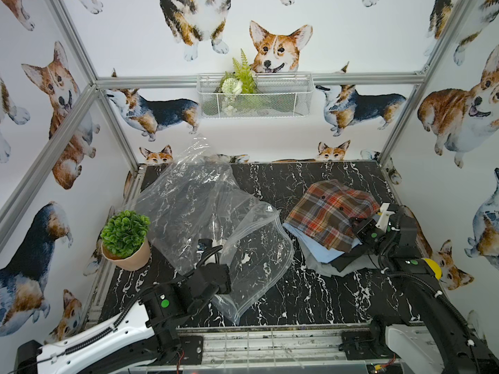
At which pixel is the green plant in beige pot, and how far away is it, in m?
(125, 244), 0.825 m
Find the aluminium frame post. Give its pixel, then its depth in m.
(459, 5), 0.785 m
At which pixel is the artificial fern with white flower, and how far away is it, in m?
(242, 81), 0.833 m
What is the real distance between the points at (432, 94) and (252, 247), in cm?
86.9
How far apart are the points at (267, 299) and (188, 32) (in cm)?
90.1
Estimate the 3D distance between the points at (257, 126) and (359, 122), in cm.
44.1
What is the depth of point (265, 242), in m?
0.978
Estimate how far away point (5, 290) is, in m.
0.582
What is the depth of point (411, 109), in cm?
103.3
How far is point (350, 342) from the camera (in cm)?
75.9
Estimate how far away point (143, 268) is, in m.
0.913
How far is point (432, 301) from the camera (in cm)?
51.1
